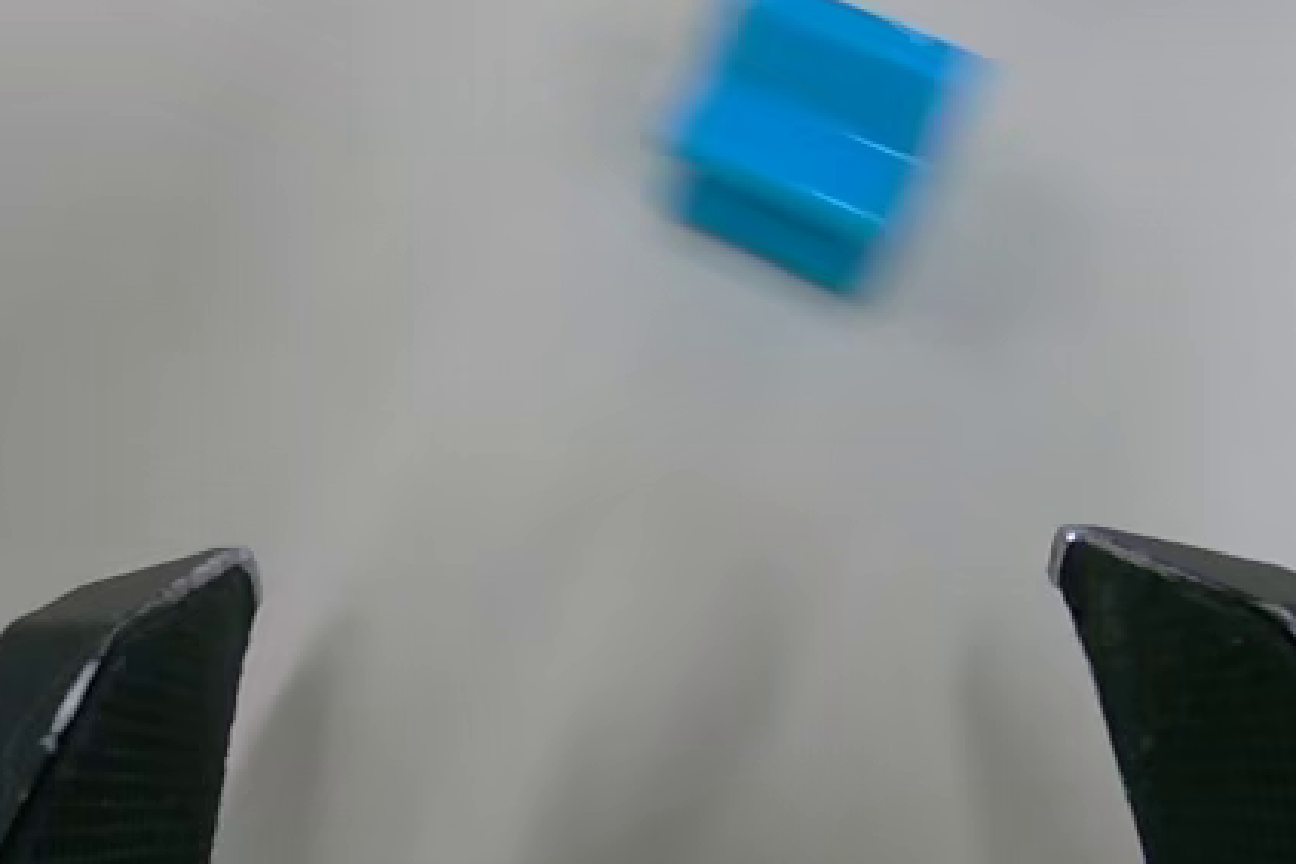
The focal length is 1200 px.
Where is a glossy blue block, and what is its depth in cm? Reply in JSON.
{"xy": [810, 124], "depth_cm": 15.1}
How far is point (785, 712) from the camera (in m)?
0.129
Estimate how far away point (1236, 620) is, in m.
0.075
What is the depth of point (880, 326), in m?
0.154
